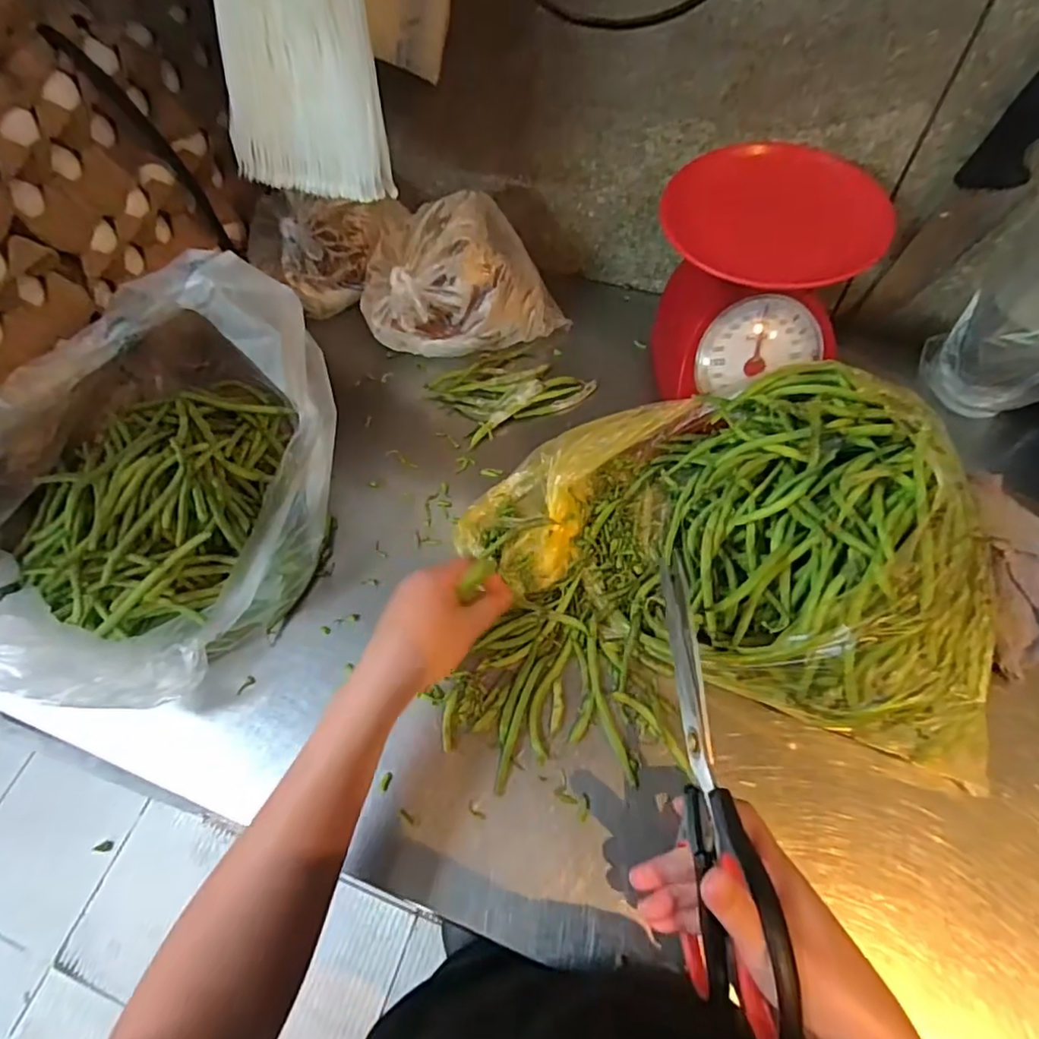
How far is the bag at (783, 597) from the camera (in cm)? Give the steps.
Edges: (453, 542), (987, 542)
True span ≈ 37.0 cm
Apparent span = 987 − 453 = 534 px
Focal length ≈ 590 px
Depth = focal length × true span / apparent span = 590 × 37.0 / 534 = 40.9 cm
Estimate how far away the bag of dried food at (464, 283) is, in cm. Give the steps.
Edges: (371, 333), (524, 245)
True span ≈ 16.9 cm
Apparent span = √((524 − 371)² + (333 − 245)²) = 177 px
Depth = focal length × true span / apparent span = 590 × 16.9 / 177 = 56.3 cm
